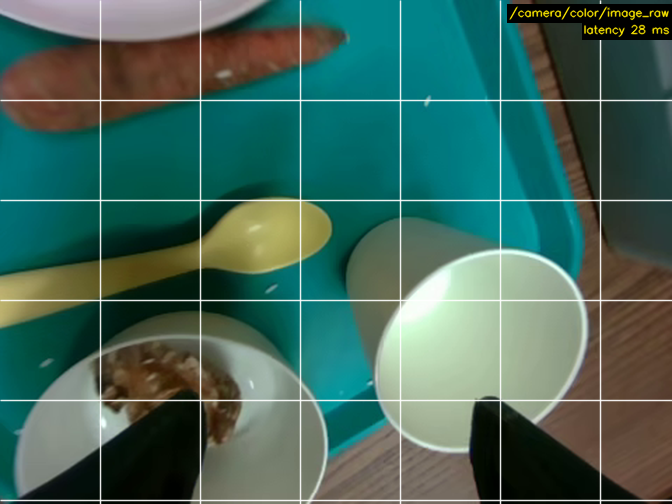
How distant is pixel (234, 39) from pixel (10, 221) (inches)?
4.7

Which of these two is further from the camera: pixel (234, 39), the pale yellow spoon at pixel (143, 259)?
pale yellow spoon at pixel (143, 259)

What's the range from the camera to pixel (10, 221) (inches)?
7.3

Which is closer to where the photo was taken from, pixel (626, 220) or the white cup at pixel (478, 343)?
white cup at pixel (478, 343)

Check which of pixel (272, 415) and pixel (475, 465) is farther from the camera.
pixel (272, 415)

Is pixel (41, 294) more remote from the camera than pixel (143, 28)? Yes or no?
yes

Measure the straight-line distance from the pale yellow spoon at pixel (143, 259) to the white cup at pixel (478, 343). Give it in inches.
5.7

